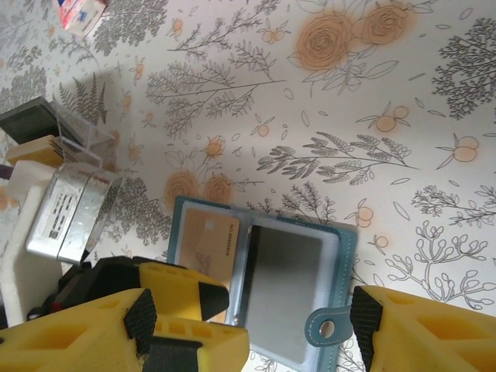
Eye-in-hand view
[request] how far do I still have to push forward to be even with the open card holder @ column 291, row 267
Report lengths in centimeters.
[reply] 9.6 cm
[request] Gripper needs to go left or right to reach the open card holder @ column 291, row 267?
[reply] Right
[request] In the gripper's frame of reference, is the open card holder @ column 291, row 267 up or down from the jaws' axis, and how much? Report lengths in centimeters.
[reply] 6.8 cm down
